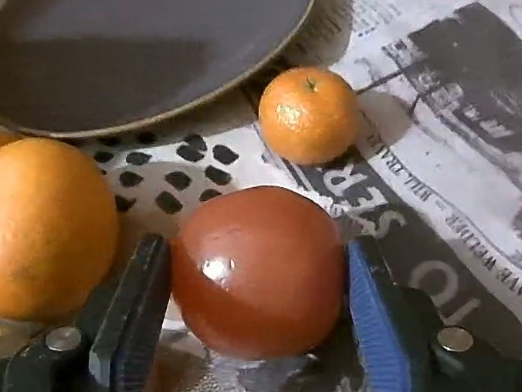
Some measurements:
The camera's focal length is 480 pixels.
- If the camera wanted to lean toward the empty plate near 145,27, which way would it lean, right or left?
- Left
- With a gradient filter shading the upper part of the frame, which of the small mandarin near 309,116 or the red tomato near 259,272 receives heavier shading?
- The small mandarin
- Which half, bottom or top, does the empty plate near 145,27 occupy after the frame is given a three-quarter turn clockwise?
- Bottom
- Using the usual image convention with the origin at the top-left corner, which has a greater row index: the red tomato near 259,272 or the small mandarin near 309,116?
- The red tomato
- With focus locked on the red tomato near 259,272, does the small mandarin near 309,116 sit behind the focus or in front of the focus?
- Behind the focus
